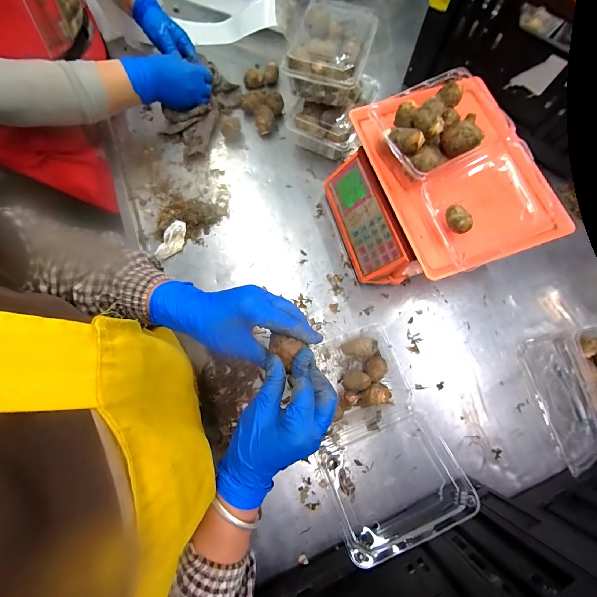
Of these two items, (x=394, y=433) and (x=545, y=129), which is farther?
(x=545, y=129)

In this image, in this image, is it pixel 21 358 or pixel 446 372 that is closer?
pixel 21 358

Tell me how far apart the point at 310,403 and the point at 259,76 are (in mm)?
658

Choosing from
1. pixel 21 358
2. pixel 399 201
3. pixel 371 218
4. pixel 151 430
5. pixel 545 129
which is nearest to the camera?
pixel 21 358

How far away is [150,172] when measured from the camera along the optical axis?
541 millimetres

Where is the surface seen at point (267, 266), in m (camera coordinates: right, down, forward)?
(-0.056, -0.058, 0.500)

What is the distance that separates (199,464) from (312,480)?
10.02 inches

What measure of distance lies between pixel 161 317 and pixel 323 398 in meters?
0.181

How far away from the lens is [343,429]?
439mm

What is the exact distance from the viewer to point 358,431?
17.28 inches

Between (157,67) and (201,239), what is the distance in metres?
0.297

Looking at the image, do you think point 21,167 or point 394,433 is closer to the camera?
point 394,433

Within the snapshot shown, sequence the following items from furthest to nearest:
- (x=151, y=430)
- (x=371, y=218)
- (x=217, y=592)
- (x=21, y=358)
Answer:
1. (x=371, y=218)
2. (x=217, y=592)
3. (x=151, y=430)
4. (x=21, y=358)

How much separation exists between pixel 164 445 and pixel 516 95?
0.739 metres

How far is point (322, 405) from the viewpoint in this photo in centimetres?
25.8

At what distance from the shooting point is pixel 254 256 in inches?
19.83

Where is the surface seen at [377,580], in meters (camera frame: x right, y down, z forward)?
(0.097, 0.347, 0.343)

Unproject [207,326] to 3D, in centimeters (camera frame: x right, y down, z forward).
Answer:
(-9.2, 2.8, 28.1)

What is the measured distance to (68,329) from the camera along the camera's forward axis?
17.0cm

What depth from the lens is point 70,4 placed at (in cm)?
44.2

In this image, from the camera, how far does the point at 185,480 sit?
0.690 feet

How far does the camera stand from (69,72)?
423 millimetres

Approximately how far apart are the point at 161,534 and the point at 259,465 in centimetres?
9.1
